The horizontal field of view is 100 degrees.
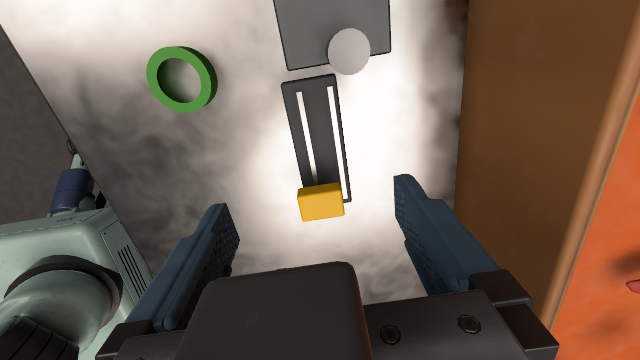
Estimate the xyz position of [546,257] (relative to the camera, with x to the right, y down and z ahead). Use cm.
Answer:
(18.3, 6.3, 21.7)

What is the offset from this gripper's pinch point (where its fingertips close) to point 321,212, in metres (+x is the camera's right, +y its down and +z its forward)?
(0.006, 0.019, 0.145)

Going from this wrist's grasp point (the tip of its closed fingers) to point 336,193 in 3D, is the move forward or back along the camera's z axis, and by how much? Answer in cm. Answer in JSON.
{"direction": "forward", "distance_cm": 13.4}

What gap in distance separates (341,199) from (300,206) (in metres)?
0.046

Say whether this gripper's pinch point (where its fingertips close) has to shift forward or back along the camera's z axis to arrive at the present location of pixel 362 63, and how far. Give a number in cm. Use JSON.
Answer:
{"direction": "forward", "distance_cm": 7.3}

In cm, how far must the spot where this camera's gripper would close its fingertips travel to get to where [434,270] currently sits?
7.4

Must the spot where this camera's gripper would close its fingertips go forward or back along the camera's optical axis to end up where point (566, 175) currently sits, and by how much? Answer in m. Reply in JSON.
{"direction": "forward", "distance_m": 0.029}

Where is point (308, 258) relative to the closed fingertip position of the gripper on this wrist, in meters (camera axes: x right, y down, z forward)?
(-0.014, 0.105, 0.260)

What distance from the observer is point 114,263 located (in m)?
0.492

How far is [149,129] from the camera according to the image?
319 millimetres

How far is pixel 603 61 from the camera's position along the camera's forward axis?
0.151 meters

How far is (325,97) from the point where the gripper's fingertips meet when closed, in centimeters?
17.0

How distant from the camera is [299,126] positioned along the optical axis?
0.304 meters

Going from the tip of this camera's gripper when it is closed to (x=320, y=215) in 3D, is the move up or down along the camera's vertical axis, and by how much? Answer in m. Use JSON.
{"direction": "down", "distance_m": 0.023}

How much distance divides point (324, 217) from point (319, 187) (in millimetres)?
35

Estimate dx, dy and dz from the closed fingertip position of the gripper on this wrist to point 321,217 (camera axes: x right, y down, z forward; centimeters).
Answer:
(0.6, 2.6, 14.8)

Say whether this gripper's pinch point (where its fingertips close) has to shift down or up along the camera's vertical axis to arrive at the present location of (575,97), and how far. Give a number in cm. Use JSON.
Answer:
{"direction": "up", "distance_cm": 7.0}

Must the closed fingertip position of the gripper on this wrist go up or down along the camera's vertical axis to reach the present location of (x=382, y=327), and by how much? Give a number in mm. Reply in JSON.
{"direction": "down", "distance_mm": 17}

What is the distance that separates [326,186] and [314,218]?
0.039 meters

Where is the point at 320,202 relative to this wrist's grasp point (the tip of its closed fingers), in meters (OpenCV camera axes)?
(0.005, 0.008, 0.139)
